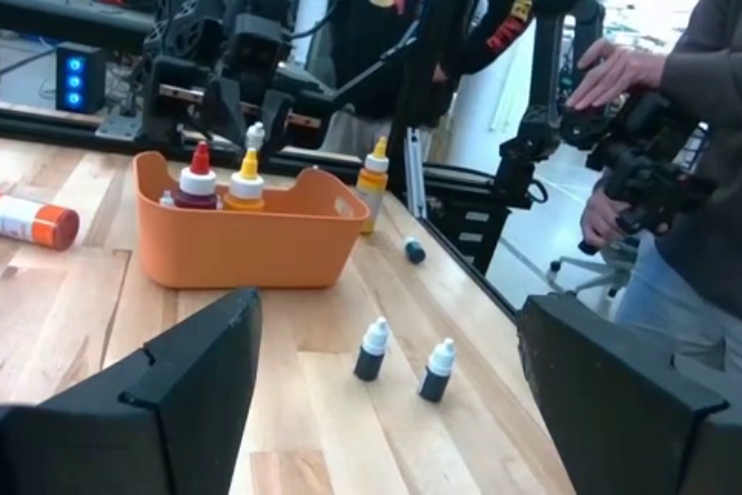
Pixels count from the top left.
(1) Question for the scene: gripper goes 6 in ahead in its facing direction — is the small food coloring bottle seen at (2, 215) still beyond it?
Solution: yes
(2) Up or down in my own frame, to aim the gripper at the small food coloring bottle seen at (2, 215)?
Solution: down
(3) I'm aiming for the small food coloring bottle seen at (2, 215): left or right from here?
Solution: left
